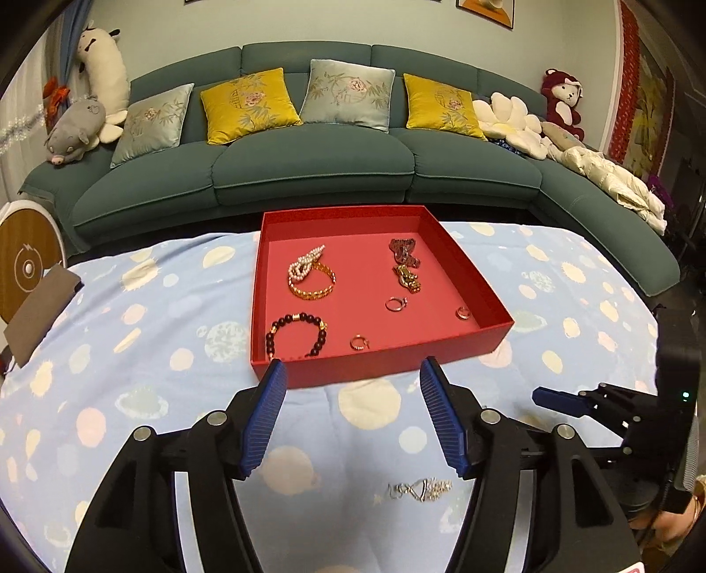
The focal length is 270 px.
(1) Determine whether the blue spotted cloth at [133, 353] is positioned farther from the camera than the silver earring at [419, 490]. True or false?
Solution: True.
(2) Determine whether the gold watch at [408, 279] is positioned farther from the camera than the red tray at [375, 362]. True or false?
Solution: True.
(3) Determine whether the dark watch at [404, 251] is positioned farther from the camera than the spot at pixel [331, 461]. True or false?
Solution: True.
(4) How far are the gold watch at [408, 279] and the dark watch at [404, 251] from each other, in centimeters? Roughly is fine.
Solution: ~5 centimeters.
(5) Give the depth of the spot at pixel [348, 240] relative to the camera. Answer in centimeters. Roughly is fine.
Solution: ~39 centimeters.
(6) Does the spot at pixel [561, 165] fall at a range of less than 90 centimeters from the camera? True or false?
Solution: False.
